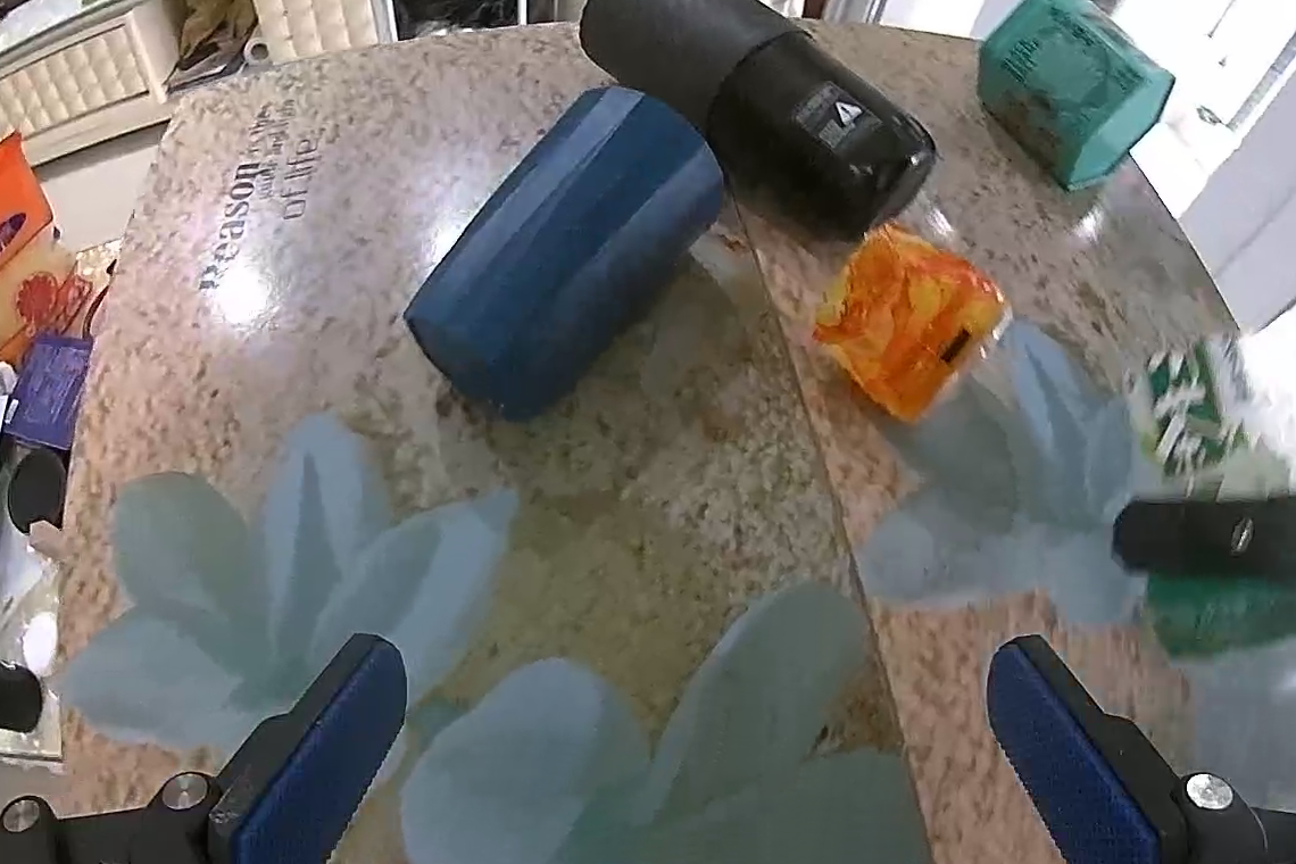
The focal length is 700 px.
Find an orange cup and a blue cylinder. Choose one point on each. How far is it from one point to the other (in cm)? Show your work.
Orange cup: at (911, 335), depth ≈ 22.9 cm
Blue cylinder: at (564, 250), depth ≈ 21.8 cm
Gap in the image plane ≈ 11.9 cm
Depth gap = 22.9 - 21.8 = 1.1 cm
Total distance = √(gap in the image plane² + depth gap²) = √(11.9² + 1.1²) = 12.0 cm
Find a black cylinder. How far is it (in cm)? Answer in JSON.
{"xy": [757, 85], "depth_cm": 26.7}
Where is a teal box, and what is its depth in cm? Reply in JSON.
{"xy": [1070, 85], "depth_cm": 31.2}
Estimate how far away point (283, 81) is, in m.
0.320
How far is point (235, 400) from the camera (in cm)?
23.6
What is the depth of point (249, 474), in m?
0.224
